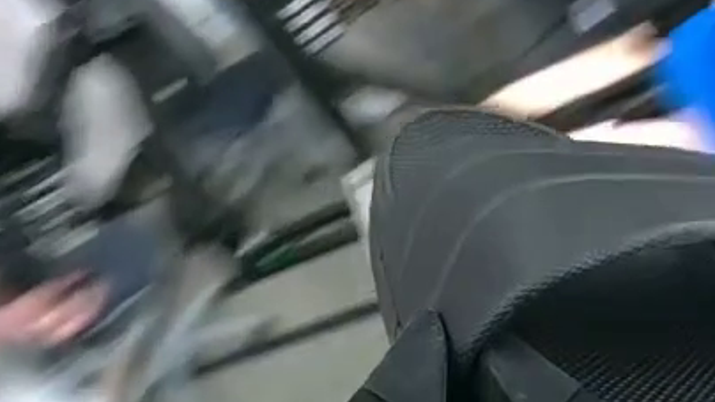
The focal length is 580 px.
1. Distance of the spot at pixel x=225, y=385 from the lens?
215.1 centimeters.
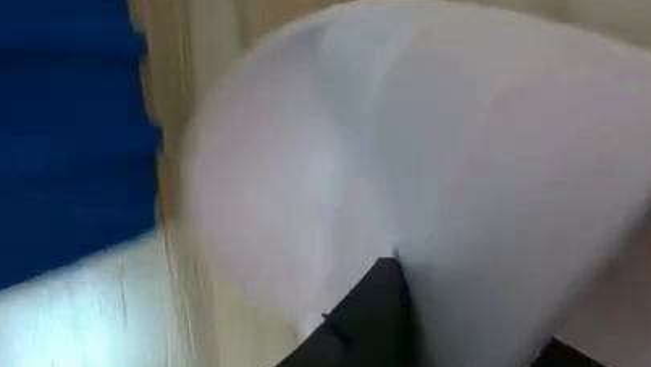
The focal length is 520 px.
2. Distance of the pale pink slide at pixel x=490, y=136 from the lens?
9.1 centimeters.
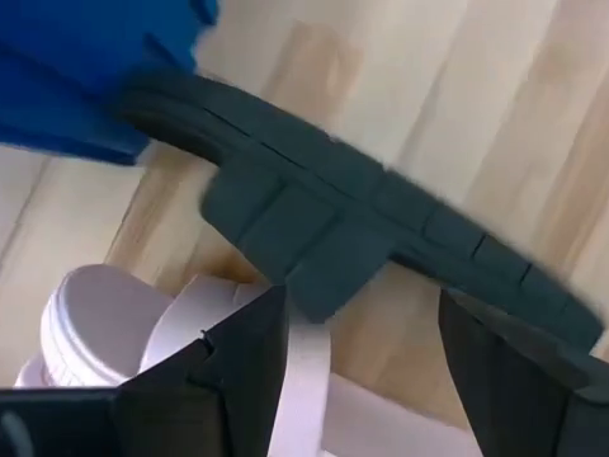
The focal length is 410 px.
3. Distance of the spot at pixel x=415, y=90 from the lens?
23.6 centimeters.
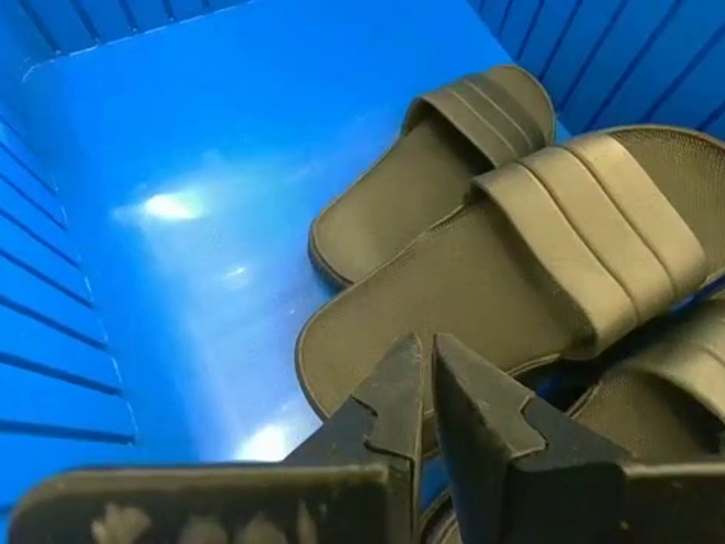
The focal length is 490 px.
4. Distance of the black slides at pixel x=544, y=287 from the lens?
23.9 centimeters.
